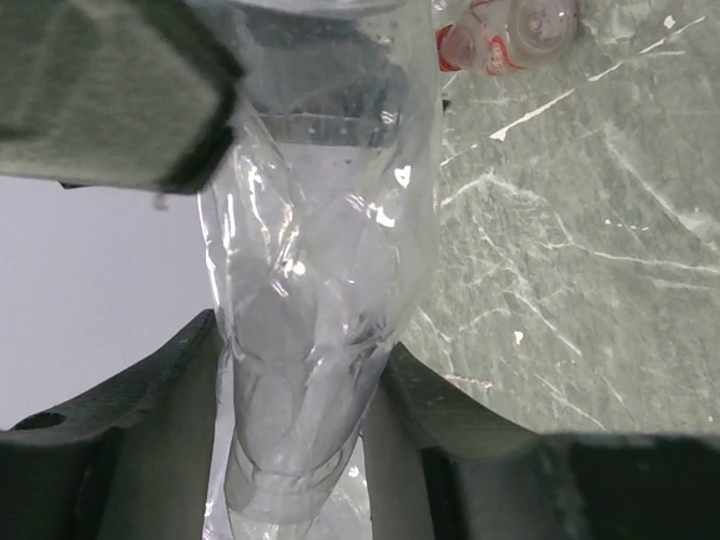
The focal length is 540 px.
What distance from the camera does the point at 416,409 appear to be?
0.09m

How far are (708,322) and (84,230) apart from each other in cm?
60.7

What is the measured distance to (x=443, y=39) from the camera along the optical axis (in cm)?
48.6

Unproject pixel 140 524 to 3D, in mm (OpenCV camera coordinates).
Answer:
(-29, 33, 68)

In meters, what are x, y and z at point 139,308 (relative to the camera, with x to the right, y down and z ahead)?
(-0.266, 0.046, 0.629)

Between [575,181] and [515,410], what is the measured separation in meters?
0.21

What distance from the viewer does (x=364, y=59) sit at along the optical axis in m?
0.11

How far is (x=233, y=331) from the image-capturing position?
11.6 centimetres

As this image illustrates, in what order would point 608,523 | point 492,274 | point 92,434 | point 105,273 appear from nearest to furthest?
point 608,523
point 92,434
point 492,274
point 105,273

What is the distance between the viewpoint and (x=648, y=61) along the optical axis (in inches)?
13.79

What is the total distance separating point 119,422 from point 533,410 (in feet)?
1.48

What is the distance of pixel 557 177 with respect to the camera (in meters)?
0.43

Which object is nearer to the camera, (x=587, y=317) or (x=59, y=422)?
(x=59, y=422)

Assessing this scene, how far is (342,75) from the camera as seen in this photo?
115 millimetres

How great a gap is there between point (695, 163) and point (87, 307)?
0.59 metres

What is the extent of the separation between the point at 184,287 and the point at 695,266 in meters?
0.52

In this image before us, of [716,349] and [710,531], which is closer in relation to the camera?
[710,531]

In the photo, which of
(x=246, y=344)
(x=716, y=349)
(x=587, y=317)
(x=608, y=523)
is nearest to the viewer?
(x=608, y=523)

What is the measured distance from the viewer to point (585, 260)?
40.8 cm

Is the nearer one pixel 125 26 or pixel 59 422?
pixel 125 26

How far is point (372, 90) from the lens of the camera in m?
0.11

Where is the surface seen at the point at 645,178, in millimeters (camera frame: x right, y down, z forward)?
(182, -59, 359)

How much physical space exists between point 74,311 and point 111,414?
1.977 feet
